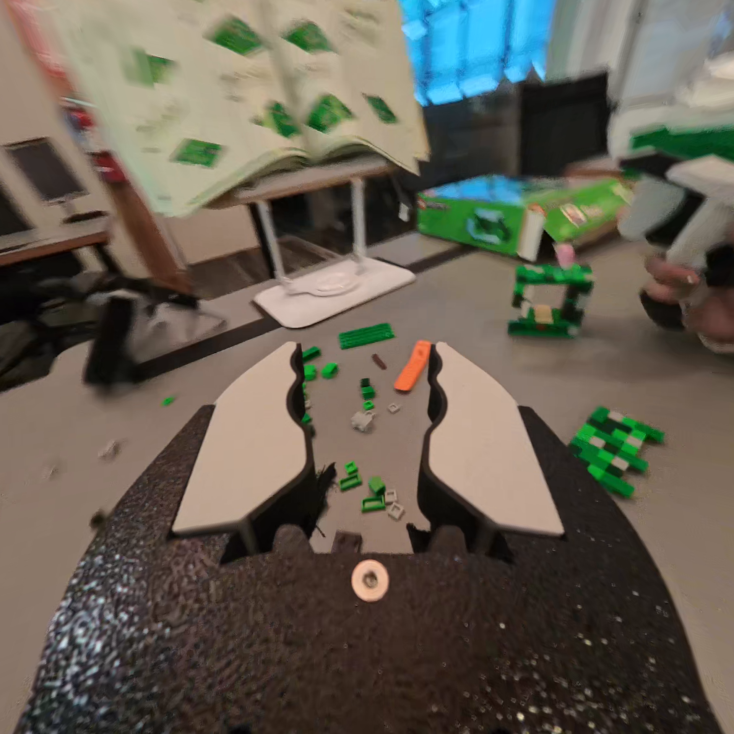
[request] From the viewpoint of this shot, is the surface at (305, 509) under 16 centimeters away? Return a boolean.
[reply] True
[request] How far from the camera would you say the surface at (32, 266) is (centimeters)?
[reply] 118.4 centimeters
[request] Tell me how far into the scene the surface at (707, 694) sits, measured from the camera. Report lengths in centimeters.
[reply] 12.4 centimeters
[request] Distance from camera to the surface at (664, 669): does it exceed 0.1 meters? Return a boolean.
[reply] False
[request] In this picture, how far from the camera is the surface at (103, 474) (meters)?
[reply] 0.257 meters
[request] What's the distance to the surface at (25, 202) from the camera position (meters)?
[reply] 2.288 meters
